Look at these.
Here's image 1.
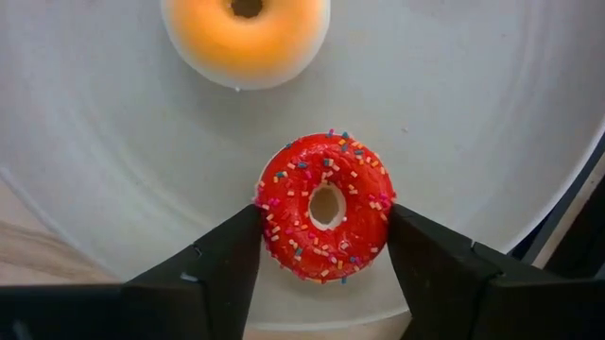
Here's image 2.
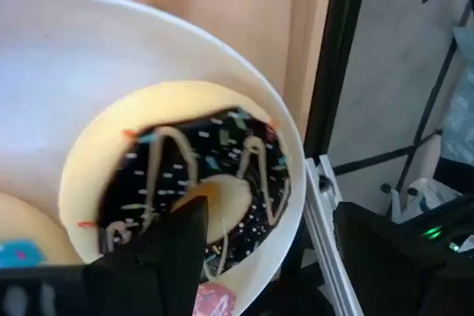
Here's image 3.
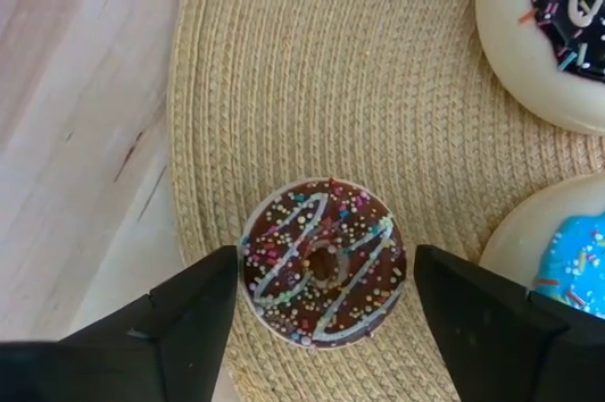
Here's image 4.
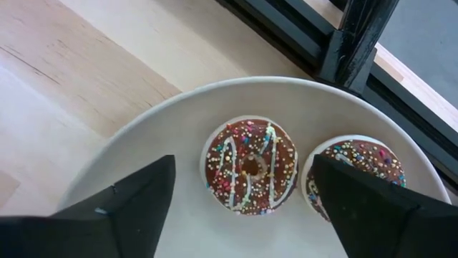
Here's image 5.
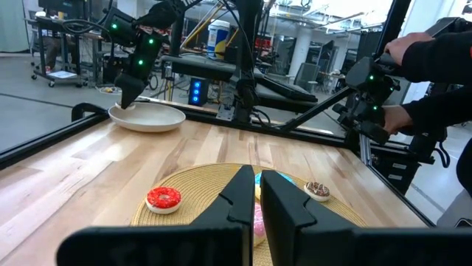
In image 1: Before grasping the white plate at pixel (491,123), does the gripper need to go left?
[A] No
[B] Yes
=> A
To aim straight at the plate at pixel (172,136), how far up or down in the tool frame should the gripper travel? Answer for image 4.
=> Up 1.2 cm.
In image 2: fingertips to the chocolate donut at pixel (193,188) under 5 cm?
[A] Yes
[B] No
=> A
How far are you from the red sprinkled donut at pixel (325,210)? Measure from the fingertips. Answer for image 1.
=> 0.4 cm.
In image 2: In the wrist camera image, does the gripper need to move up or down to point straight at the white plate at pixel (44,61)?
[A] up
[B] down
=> A
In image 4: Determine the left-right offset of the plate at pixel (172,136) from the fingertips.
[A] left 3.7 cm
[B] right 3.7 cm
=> A
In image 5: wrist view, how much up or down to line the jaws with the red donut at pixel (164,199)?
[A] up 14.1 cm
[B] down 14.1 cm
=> B
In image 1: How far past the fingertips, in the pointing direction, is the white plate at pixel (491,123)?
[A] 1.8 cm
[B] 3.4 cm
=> A
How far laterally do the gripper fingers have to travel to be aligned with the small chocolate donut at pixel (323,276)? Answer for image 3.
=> Left 0.4 cm.
